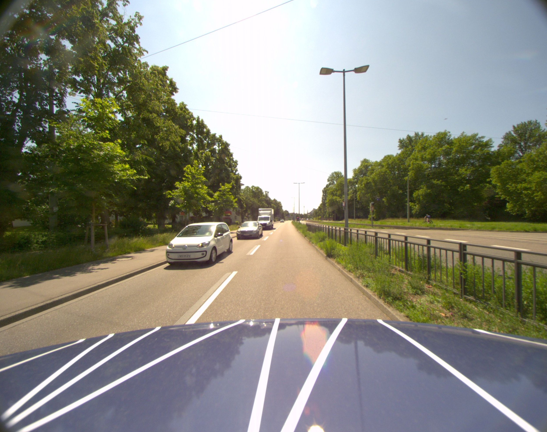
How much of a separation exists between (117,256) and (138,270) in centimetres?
281

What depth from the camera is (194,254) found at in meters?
6.63

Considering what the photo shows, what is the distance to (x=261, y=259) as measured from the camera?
27.4ft

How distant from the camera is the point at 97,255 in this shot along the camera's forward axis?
7.77 m

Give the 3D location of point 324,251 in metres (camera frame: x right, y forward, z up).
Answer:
(1.88, 7.21, -1.32)

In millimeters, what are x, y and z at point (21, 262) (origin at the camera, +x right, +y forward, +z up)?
(-7401, 5998, -1360)

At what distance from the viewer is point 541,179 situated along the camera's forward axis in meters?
28.2

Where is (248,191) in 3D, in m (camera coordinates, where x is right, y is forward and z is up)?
(-7.39, 58.80, 7.26)

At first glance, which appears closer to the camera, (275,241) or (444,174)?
(275,241)

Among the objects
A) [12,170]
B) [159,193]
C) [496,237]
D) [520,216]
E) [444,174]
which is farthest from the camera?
[444,174]

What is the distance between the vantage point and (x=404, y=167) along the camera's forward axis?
5933 cm

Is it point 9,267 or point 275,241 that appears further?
point 275,241

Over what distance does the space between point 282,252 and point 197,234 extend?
4.06m

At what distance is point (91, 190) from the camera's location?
764 cm

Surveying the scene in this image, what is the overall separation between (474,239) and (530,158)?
35.0 metres

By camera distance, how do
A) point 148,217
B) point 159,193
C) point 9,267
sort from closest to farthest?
point 9,267 < point 159,193 < point 148,217

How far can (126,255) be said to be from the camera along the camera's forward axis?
8.83 meters

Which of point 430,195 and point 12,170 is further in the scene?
point 430,195

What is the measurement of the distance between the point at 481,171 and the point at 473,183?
276 cm

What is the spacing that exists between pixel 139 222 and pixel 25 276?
11.6 metres

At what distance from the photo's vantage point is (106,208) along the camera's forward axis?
9170 millimetres

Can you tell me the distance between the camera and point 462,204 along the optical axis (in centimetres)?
4432

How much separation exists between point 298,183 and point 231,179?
1355cm
